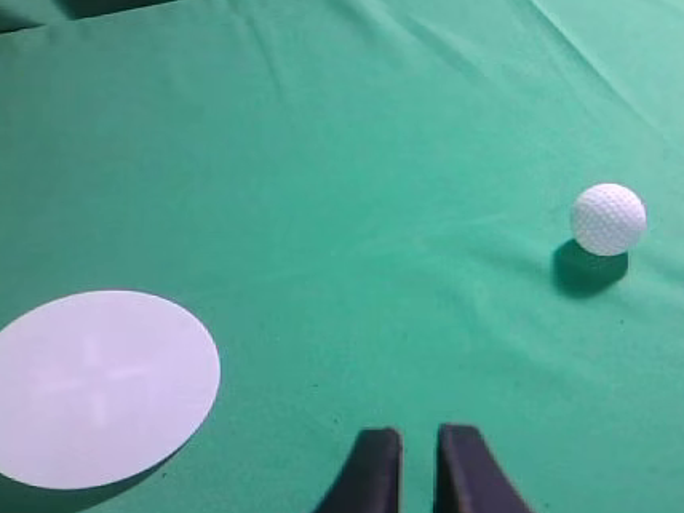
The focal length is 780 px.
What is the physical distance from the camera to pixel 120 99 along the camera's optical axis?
60.0 cm

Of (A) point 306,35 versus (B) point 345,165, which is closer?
(B) point 345,165

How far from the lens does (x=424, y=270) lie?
0.441 m

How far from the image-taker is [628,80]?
553 mm

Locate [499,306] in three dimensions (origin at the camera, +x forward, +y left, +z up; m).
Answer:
(0.416, -0.084, -0.027)

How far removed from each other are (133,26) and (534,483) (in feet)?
1.687

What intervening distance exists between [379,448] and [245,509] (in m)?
0.261

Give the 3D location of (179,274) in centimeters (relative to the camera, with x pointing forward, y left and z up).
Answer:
(46.1, 9.3, -1.0)

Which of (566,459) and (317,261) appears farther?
(317,261)

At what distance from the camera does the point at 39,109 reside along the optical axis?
1.970ft

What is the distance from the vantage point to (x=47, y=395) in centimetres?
39.7

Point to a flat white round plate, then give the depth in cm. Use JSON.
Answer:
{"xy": [91, 385], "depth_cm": 40.1}

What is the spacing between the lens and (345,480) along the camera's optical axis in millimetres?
96

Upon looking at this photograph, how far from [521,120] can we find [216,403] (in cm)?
28.5

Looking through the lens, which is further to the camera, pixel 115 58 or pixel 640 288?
pixel 115 58

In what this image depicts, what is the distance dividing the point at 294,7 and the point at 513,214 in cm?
31.5

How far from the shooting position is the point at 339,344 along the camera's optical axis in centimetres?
41.0

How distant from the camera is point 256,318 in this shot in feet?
1.409
